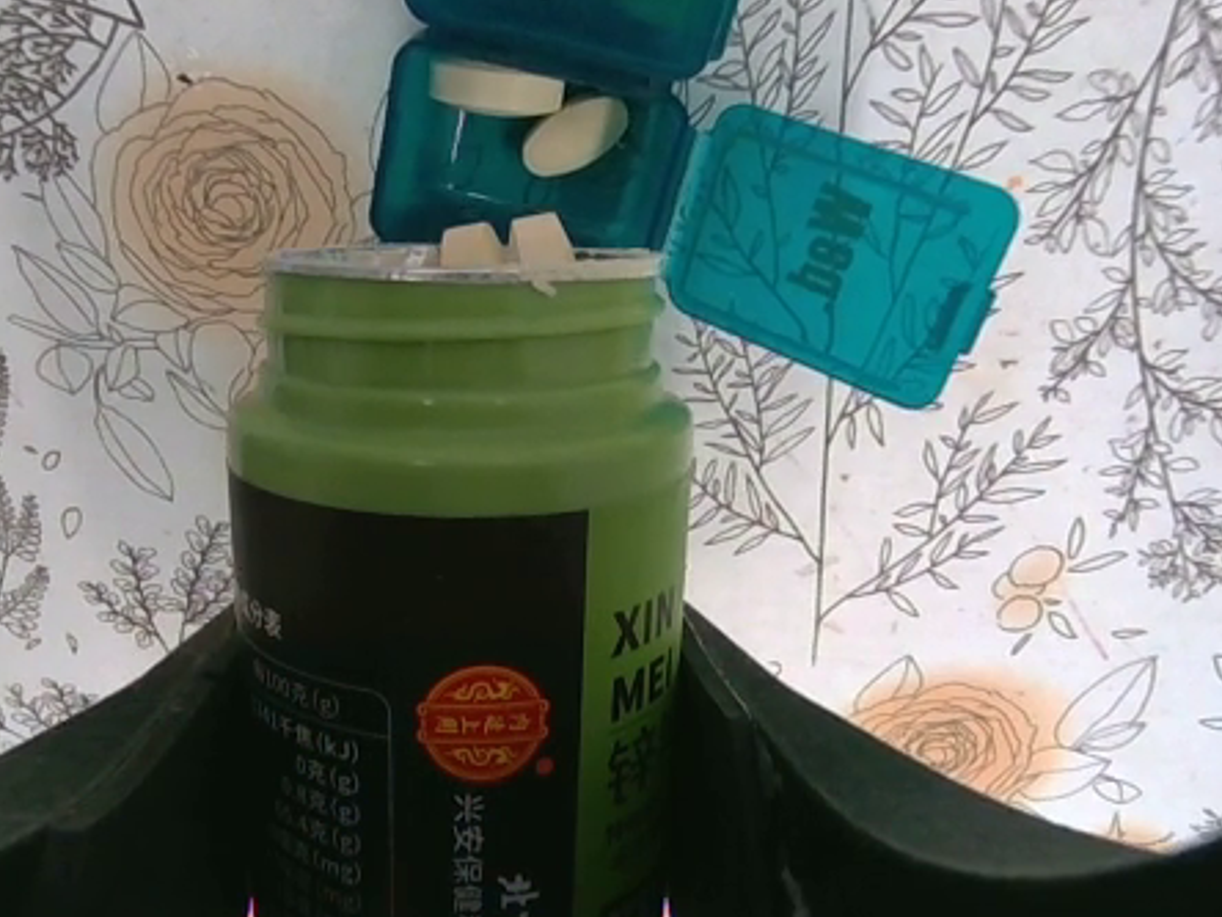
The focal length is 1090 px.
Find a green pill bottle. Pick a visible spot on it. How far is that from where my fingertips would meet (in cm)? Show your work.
Where the fingertips would meet: pixel (464, 619), depth ≈ 14.9 cm
Green pill bottle: pixel (463, 447), depth ≈ 9.3 cm
Forward = object depth - fingertip depth = 9.3 - 14.9 = -5.6 cm
Right of the fingertips ≈ 0.0 cm
Down from the fingertips ≈ -2.2 cm
Distance = √(forward² + right² + down²) = √((-5.6)² + 0.0² + (-2.2)²) = 6.0 cm
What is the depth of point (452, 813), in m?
0.101
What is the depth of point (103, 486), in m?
0.194
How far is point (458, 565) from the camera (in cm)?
9.5
